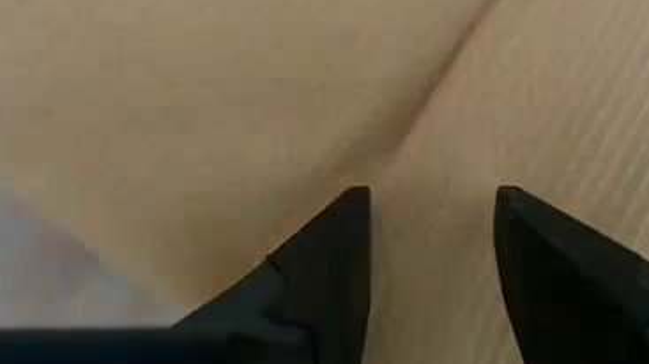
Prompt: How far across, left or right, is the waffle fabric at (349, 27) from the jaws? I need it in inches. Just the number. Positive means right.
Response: -0.7

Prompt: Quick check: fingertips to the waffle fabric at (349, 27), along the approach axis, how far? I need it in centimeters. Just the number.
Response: 2.6

